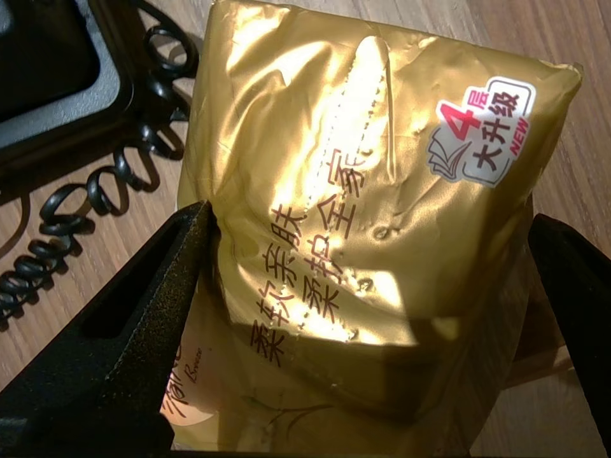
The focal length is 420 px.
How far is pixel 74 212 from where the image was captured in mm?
191

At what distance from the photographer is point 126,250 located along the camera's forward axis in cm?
19.6

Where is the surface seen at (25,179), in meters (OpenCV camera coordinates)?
(-0.120, -0.021, 0.189)

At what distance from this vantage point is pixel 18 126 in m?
0.153

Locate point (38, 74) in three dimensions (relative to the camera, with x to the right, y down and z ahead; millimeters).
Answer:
(-84, -49, 138)

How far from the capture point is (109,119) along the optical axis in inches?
6.22

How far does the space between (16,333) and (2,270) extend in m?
0.033

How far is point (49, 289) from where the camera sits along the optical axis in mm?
203

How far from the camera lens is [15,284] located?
0.199 metres

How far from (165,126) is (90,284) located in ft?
0.276

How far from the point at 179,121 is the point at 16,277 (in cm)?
10.6

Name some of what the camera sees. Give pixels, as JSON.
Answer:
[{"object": "crinkled gold foil packet", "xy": [365, 190]}]

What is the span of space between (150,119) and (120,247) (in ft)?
0.199

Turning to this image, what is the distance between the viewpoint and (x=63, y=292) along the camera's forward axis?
0.667 ft

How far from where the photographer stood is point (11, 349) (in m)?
0.214
